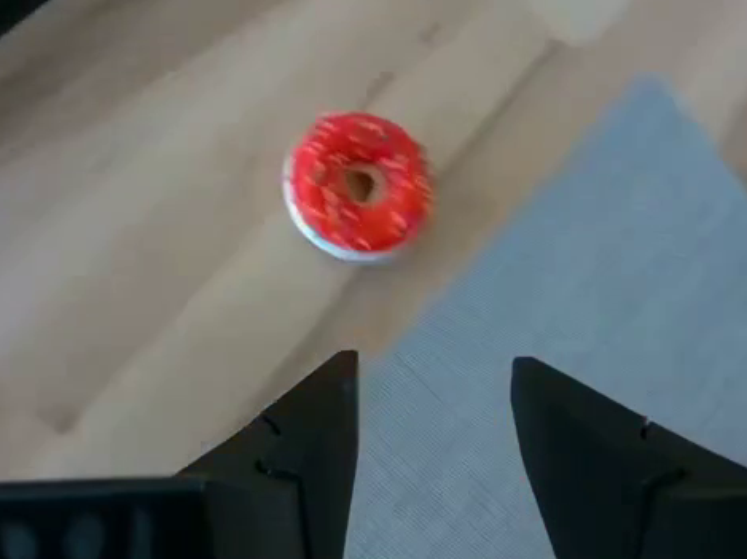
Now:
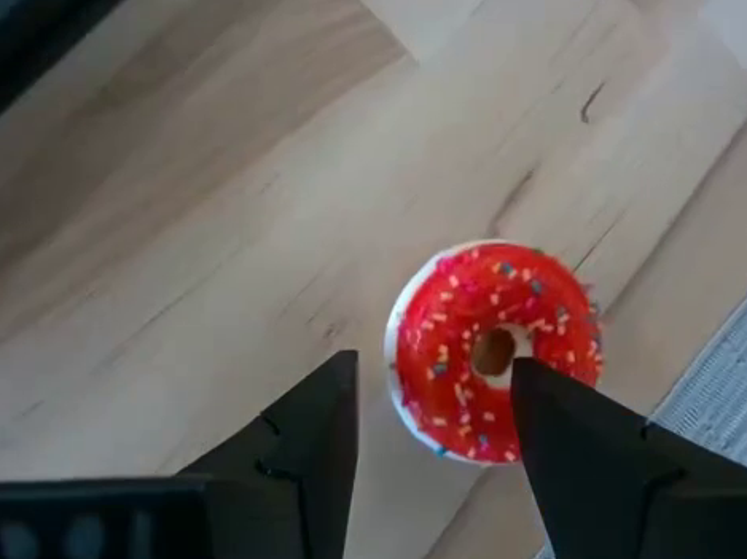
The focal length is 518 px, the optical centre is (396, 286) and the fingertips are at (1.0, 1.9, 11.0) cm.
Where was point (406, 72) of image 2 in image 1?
[290, 14]
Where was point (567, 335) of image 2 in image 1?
[405, 171]
